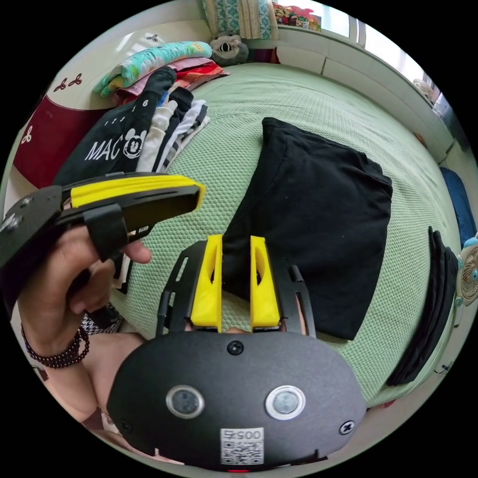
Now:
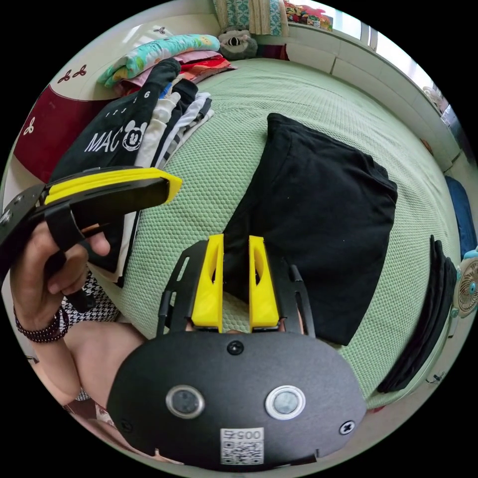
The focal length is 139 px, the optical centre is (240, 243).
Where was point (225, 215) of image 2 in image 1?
[226, 218]
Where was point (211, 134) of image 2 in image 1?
[209, 140]
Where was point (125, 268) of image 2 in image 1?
[129, 274]
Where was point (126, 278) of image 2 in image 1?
[130, 284]
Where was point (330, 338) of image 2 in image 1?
[335, 334]
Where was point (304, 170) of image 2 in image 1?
[300, 170]
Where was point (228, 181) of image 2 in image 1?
[227, 185]
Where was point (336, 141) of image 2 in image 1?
[330, 141]
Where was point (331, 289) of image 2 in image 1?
[333, 284]
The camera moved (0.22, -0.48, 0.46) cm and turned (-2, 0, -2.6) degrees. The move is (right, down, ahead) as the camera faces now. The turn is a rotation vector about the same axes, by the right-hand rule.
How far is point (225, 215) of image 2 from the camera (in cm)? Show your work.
In image 1: (226, 218)
Lens distortion: small
Corrected for the turn = (226, 218) rotated by (2, 0, 2.6) degrees = (227, 212)
Disparity in y = 212 - 215 = -3 px, too small to triangulate
Depth by eye ~ 18.5 cm
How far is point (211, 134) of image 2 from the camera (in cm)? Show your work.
In image 1: (209, 140)
Lens distortion: too large to triangulate
Depth by eye ~ 21.5 cm
